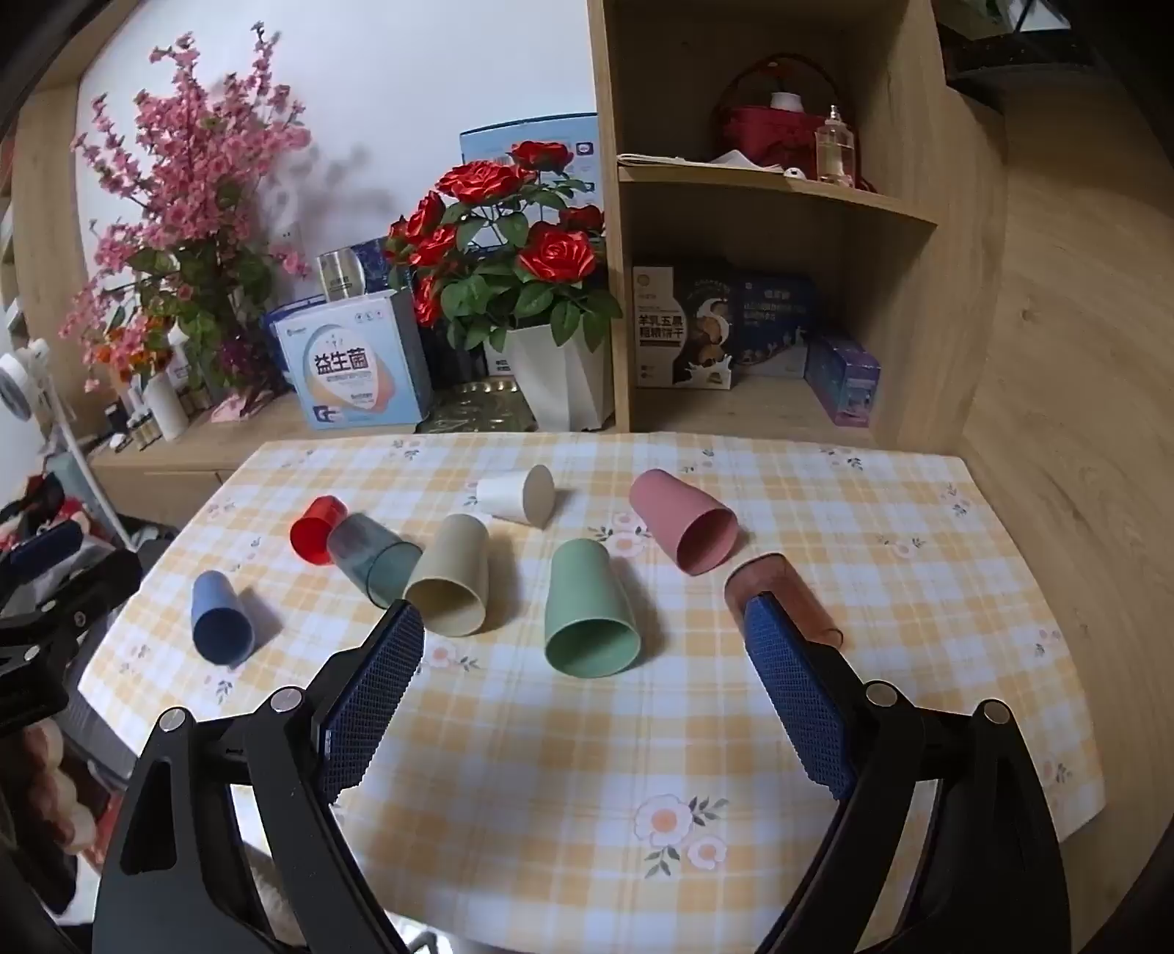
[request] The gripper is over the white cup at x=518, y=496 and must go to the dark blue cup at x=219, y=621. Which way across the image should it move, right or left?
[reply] left
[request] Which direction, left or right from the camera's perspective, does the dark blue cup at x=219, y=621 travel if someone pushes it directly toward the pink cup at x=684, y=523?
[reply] right
